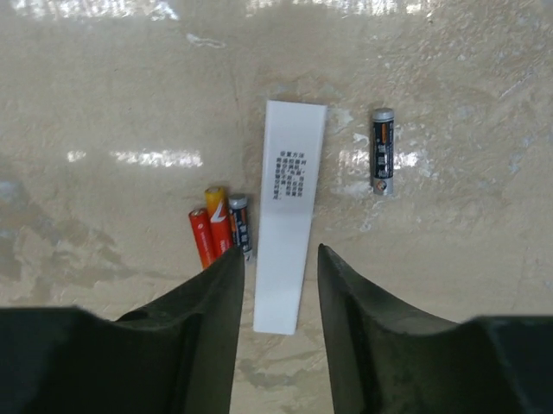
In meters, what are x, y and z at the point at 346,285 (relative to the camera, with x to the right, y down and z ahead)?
(0.018, 0.021, 0.096)

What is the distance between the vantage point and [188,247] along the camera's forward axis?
0.665 ft

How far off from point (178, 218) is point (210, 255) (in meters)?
0.028

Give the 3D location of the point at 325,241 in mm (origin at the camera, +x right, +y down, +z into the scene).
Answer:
(24, 17, 198)

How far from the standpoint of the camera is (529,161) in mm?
173

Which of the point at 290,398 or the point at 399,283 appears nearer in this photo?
the point at 399,283

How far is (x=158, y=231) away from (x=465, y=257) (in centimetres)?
18.2

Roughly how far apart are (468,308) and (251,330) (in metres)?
0.144

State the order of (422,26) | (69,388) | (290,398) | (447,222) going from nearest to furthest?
1. (69,388)
2. (422,26)
3. (447,222)
4. (290,398)

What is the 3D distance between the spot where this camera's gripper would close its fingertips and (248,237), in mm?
44

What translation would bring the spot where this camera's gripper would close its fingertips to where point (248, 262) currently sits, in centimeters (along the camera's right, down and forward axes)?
(-1.9, 1.2, 5.4)

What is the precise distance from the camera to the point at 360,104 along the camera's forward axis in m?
0.162

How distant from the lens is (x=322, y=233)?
0.195 meters

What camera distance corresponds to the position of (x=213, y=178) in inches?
7.16

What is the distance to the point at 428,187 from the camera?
0.593ft

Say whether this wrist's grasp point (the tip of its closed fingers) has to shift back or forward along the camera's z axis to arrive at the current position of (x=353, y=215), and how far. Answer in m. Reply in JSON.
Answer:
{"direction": "forward", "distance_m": 0.040}

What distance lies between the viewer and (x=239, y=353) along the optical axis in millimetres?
244

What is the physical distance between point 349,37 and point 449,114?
0.200 ft

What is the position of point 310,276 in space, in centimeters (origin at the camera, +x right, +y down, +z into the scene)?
(1.7, 4.0, 21.0)

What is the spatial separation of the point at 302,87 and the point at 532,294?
0.192m

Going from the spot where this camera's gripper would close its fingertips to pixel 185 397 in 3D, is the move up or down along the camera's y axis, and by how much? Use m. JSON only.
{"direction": "down", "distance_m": 0.018}

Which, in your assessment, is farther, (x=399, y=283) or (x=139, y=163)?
(x=399, y=283)

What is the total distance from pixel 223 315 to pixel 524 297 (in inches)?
8.23

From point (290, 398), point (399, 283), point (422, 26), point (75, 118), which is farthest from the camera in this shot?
point (290, 398)

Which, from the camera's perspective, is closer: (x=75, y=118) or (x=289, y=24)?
(x=289, y=24)

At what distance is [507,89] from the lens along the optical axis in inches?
6.19

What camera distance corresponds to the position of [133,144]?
0.175 m
